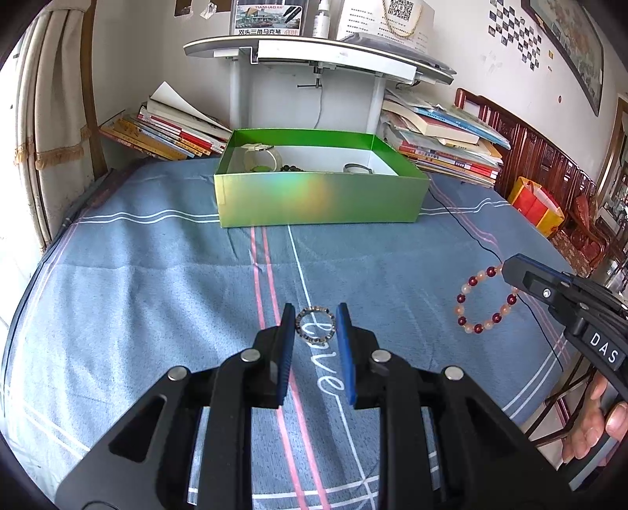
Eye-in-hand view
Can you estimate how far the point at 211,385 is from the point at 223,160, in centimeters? 28.3 centimeters
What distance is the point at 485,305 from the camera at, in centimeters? 23.2 centimeters
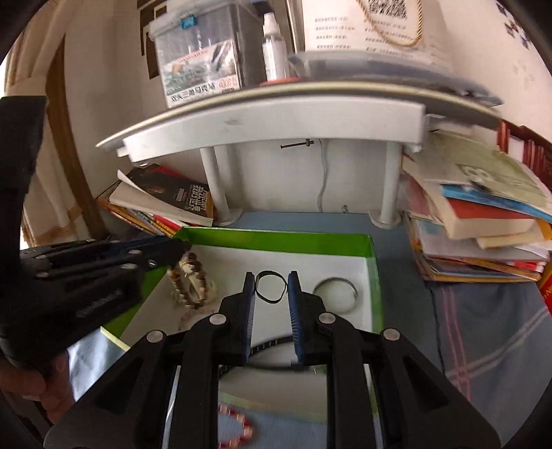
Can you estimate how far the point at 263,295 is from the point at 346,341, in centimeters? 22.2 centimeters
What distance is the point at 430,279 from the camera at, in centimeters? 23.4 centimeters
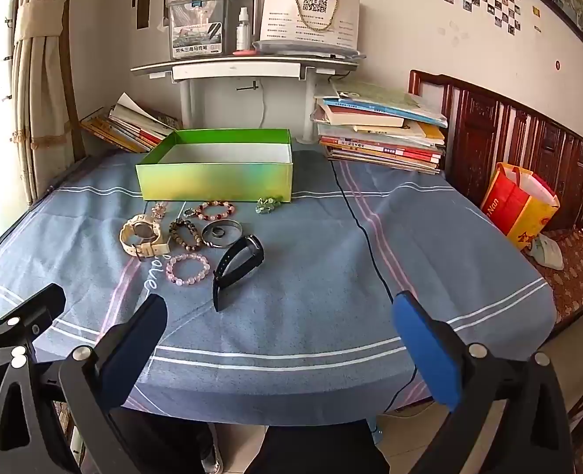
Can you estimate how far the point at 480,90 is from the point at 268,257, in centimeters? 95.4 centimeters
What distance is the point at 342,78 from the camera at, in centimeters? 64.5 centimeters
